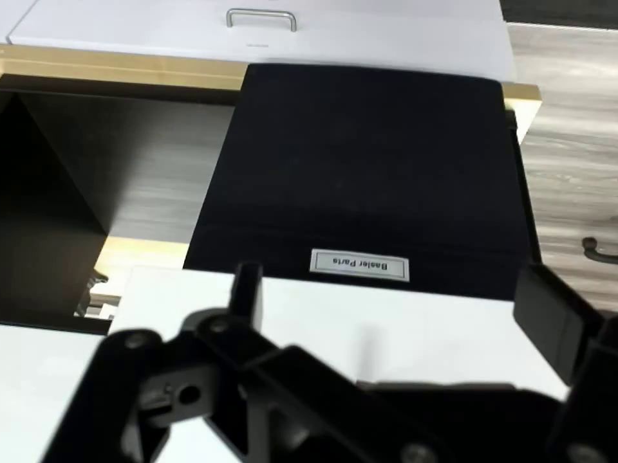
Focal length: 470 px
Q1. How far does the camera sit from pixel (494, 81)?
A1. Approximately 0.598 metres.

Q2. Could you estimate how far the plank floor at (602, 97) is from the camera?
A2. Approximately 1.737 metres.

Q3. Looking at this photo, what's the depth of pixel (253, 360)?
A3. Approximately 0.096 metres.

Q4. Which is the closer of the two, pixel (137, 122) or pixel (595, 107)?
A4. Pixel (137, 122).

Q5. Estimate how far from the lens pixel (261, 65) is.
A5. Approximately 0.605 metres.

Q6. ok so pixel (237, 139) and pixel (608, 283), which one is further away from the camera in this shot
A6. Pixel (608, 283).

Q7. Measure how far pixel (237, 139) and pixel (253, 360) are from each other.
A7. Approximately 0.454 metres.

